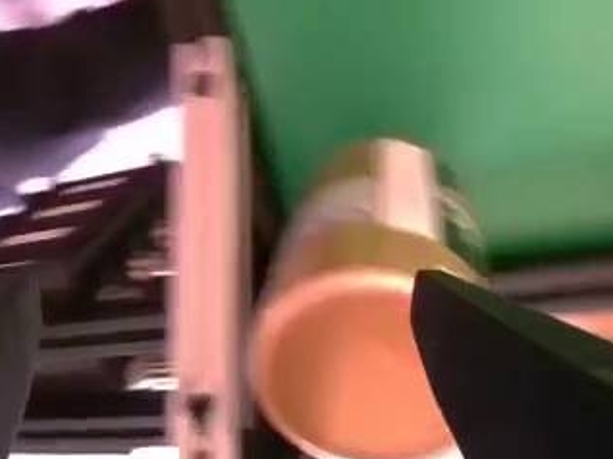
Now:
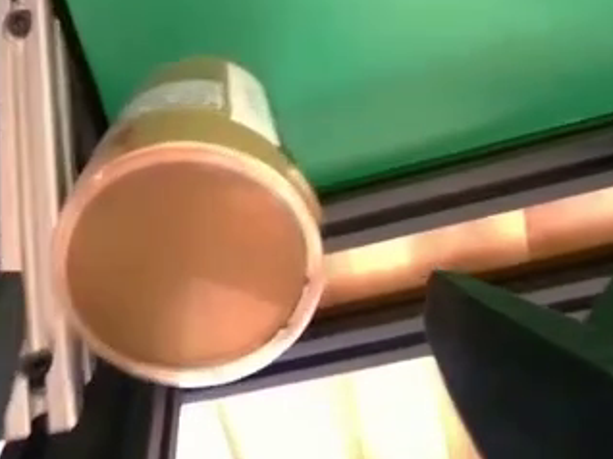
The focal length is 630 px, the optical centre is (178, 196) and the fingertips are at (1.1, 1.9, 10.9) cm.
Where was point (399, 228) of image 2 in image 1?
[581, 305]
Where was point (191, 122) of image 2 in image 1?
[357, 239]
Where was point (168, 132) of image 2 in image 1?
[340, 251]
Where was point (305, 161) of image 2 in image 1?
[489, 225]
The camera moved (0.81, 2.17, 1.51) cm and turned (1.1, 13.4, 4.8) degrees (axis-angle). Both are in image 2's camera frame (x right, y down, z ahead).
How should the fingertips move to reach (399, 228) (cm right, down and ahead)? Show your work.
Same point in image 1: (581, 305)
Lens distortion: small
Without the rotation = (581, 305) rotated by (-1.1, -13.4, -4.8) degrees = (405, 280)
Shift in y = 280 - 228 = 52 px
Pixels from centre = 280 - 196 = 84 px
Depth = (focal length × move down - pixels from centre × move ahead) / shift = (630 × 2.17 - 84 × 1.51) / 52 = (1367.1 - 126.84) / 52 = 1240.26 / 52 = 23.9 cm
Right of the camera = (x - centre x) × depth / focal length = (399 - 178) × 23.9 / 630 = 8.4 cm
Down from the camera = (y - centre y) × depth / focal length = (228 - 196) × 23.9 / 630 = 1.2 cm
Offset = (right, down, depth) - fingertips = (8.4, 1.2, 23.9) - (1.1, 1.9, 10.9) = (7.3, -0.7, 13.0) cm
Would closing now pinch that exact spot? no
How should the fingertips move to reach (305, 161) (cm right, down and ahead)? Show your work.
Same point in image 1: (489, 225)
Lens distortion: small
Without the rotation = (489, 225) rotated by (-1.1, -13.4, -4.8) degrees = (324, 216)
Shift in y = 216 - 161 = 55 px
Pixels from centre = 216 - 196 = 20 px
Depth = (focal length × move down - pixels from centre × move ahead) / shift = (630 × 2.17 - 20 × 1.51) / 55 = (1367.1 - 30.2) / 55 = 1336.9 / 55 = 24.3 cm
Right of the camera = (x - centre x) × depth / focal length = (305 - 178) × 24.3 / 630 = 4.9 cm
Down from the camera = (y - centre y) × depth / focal length = (161 - 196) × 24.3 / 630 = -1.4 cm
Offset = (right, down, depth) - fingertips = (4.9, -1.4, 24.3) - (1.1, 1.9, 10.9) = (3.8, -3.3, 13.4) cm
Would closing now pinch that exact spot? no
